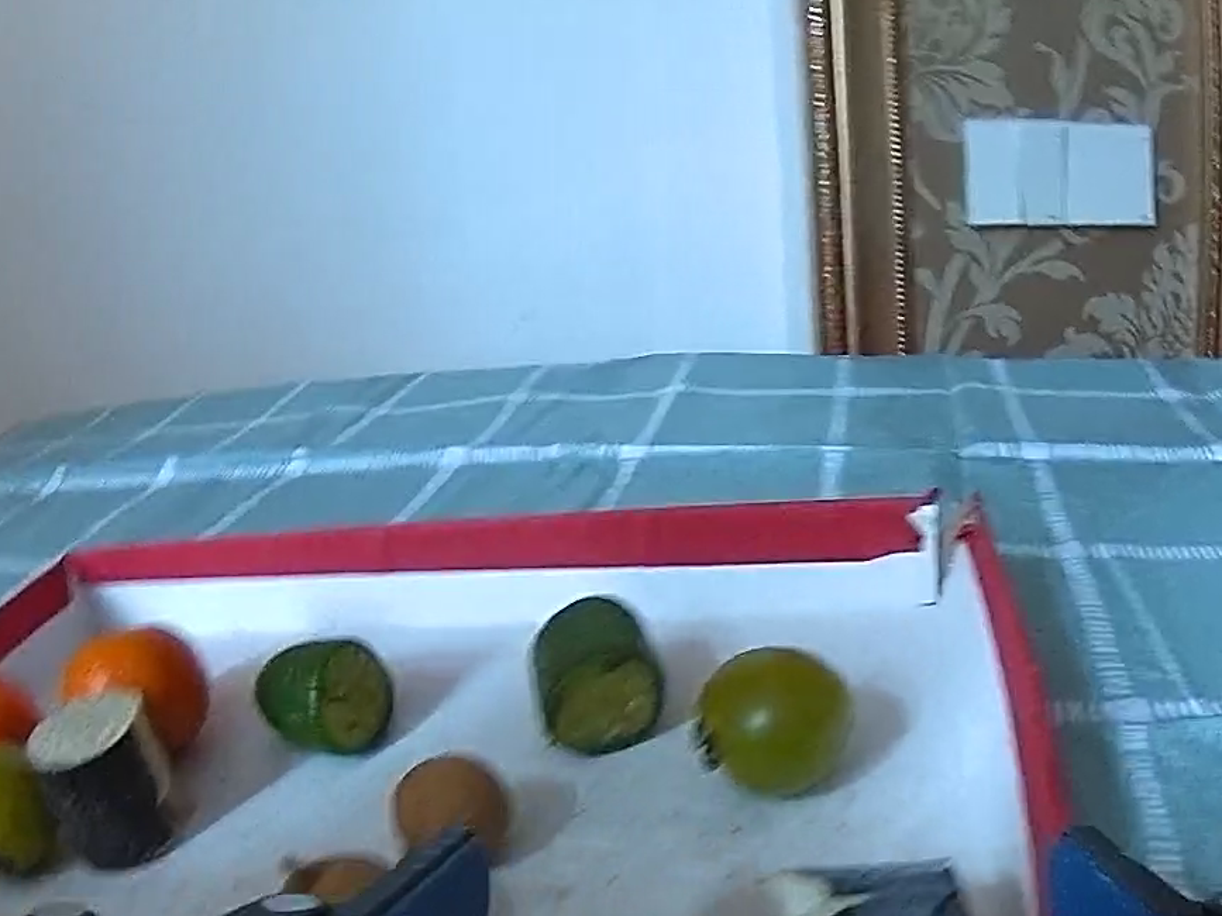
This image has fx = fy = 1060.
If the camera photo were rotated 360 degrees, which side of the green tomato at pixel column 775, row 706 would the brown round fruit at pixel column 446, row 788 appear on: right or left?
left
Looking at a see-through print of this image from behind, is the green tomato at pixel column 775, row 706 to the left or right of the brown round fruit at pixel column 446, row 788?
left
